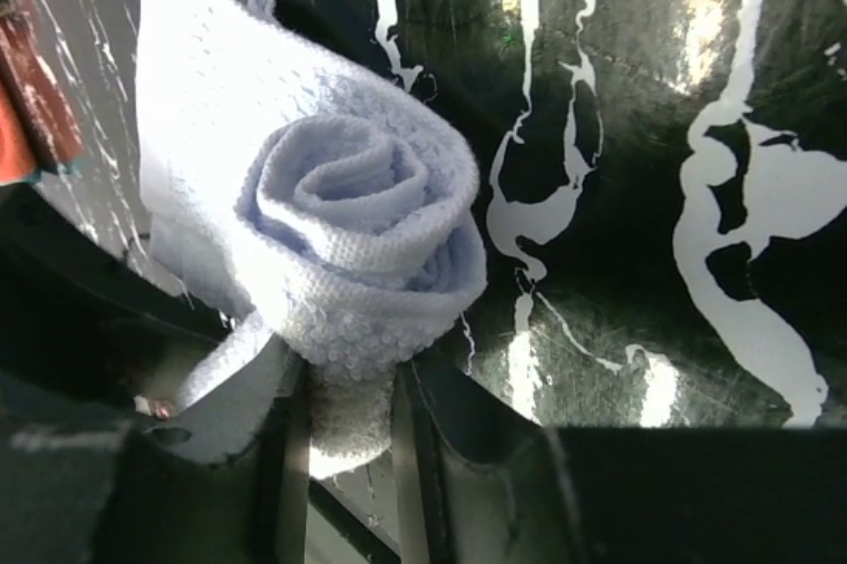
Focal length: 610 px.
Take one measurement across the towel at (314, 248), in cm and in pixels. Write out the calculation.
Physical size: about 9.5 cm
Edges: (296, 36), (335, 472)
Size in pixels = sqrt((335 - 296)^2 + (472 - 36)^2) = 438 px
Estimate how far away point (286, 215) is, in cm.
10.5
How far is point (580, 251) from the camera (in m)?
0.115
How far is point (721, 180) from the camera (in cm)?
8.9
